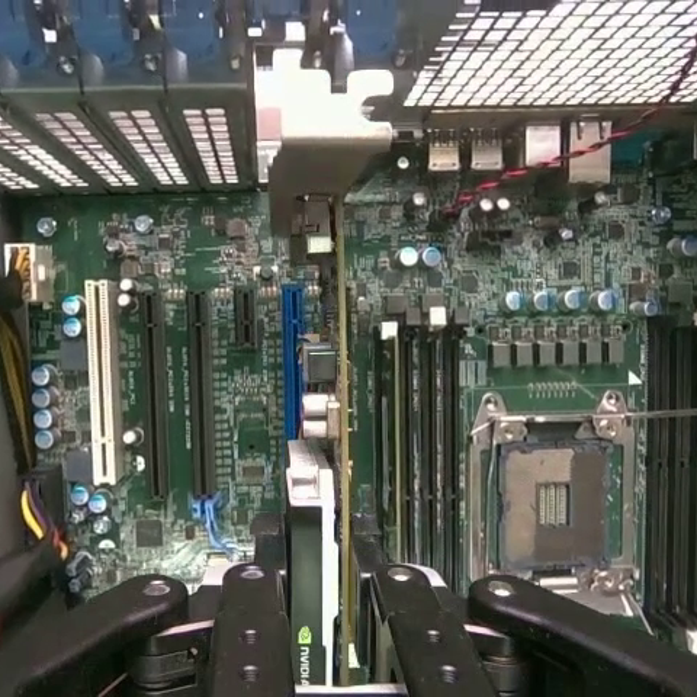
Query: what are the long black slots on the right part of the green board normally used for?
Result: holding memory sticks (ram)
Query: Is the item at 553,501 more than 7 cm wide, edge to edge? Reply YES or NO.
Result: NO
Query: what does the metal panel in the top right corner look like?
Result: it's a grille full of small holes with light showing through.
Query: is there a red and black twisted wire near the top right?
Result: yes, a red and black twisted wire runs across the top right.
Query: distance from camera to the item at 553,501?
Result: 25.8 cm
